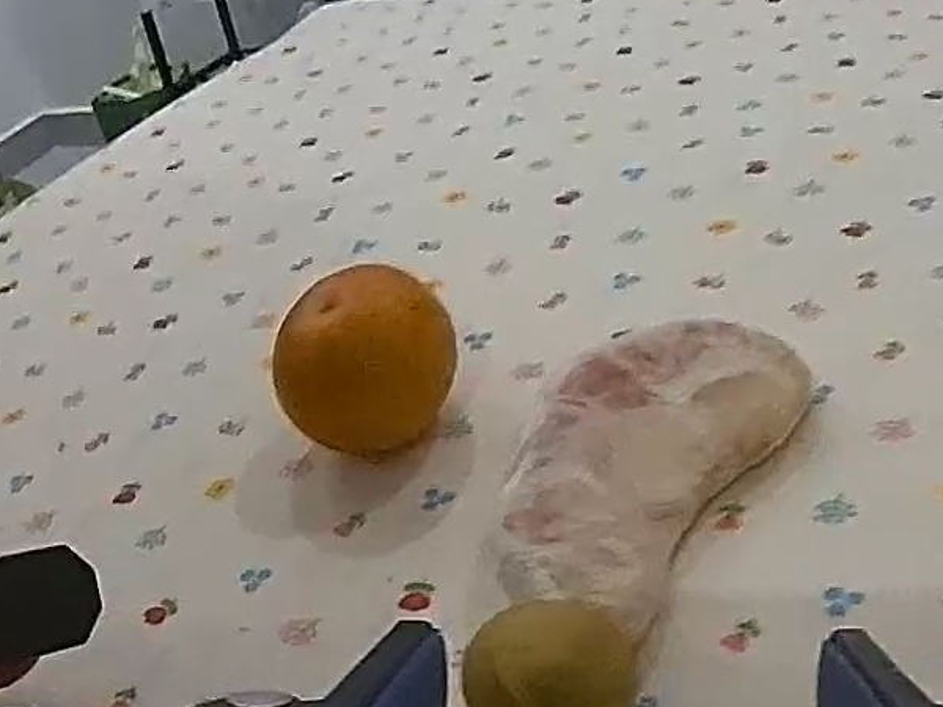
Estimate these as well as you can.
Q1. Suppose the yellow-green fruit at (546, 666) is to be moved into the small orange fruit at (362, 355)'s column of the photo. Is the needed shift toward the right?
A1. No.

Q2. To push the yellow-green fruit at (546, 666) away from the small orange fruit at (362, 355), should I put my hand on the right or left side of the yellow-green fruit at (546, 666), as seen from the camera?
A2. Left.

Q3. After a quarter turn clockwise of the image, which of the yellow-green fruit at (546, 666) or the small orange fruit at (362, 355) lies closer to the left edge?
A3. The yellow-green fruit.

